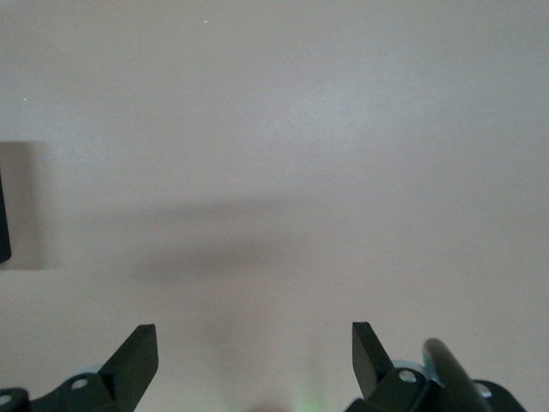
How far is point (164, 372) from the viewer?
69.9 cm

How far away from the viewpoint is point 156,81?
59.7cm

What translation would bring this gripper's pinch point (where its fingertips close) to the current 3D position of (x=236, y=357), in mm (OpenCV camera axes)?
(-73, 253, 524)

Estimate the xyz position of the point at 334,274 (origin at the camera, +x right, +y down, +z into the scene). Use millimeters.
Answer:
(114, 131, 649)

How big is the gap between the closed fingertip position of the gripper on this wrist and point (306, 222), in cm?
47.5

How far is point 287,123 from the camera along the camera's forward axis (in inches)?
23.71

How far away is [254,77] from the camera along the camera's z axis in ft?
1.936

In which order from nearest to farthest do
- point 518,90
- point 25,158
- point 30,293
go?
point 518,90 → point 25,158 → point 30,293

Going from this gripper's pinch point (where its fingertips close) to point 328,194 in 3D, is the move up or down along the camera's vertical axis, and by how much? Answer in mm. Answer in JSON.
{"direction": "up", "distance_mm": 84}

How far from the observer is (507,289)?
0.643m

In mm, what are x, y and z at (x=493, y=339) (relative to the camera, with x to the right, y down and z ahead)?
(437, 266, 662)

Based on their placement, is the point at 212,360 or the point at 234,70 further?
the point at 212,360

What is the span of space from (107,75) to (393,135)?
1.736ft

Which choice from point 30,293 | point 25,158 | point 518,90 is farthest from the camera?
point 30,293

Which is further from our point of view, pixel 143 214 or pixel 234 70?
pixel 143 214

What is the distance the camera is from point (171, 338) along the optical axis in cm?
68.5

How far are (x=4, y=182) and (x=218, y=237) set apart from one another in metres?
0.426

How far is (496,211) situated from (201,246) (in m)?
0.564

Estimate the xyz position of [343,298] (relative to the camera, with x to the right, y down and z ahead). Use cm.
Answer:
(13.2, 18.0, 65.7)

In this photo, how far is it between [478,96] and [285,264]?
464mm

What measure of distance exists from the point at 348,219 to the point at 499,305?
34.9 cm

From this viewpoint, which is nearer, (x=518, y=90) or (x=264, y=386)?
(x=518, y=90)

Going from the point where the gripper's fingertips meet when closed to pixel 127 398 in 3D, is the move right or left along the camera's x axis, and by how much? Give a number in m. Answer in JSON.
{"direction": "left", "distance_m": 0.044}

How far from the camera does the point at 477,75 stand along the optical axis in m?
0.577

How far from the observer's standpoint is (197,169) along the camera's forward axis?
0.622 m

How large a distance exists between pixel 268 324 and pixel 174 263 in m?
0.224

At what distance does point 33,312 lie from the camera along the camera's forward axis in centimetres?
68.4
